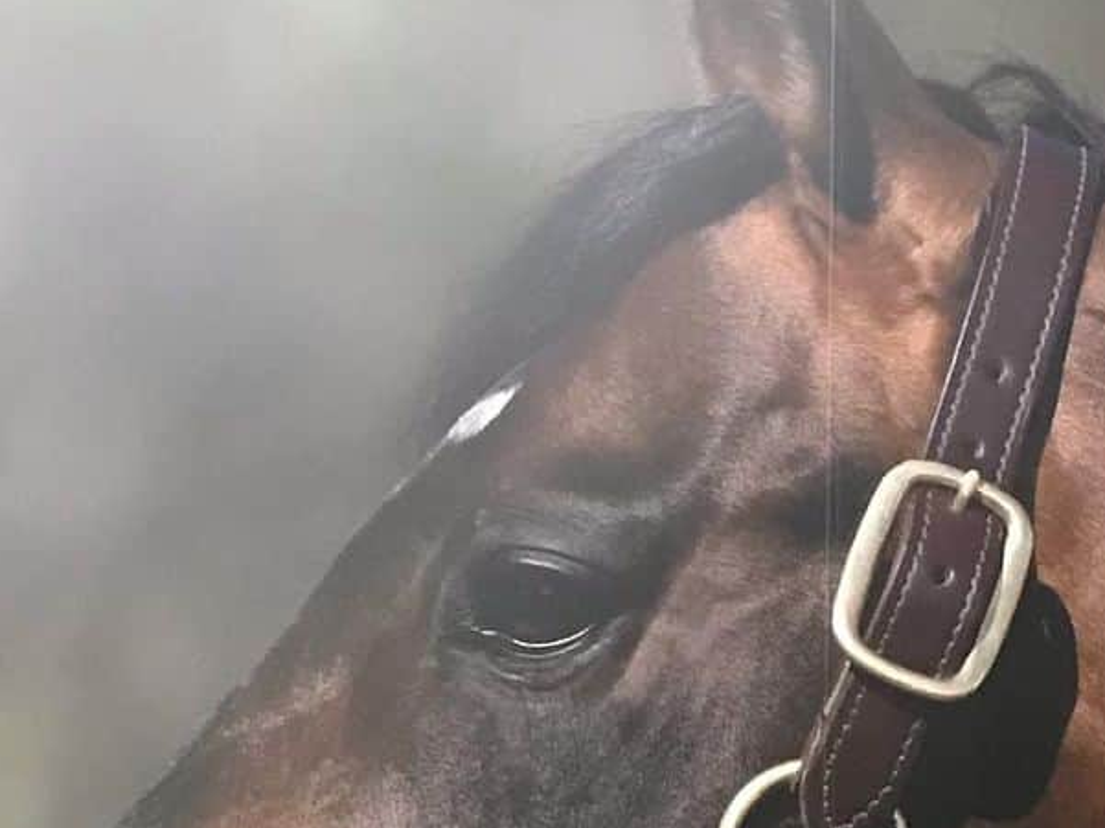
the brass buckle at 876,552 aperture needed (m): 0.06
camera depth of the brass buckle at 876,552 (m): 1.00
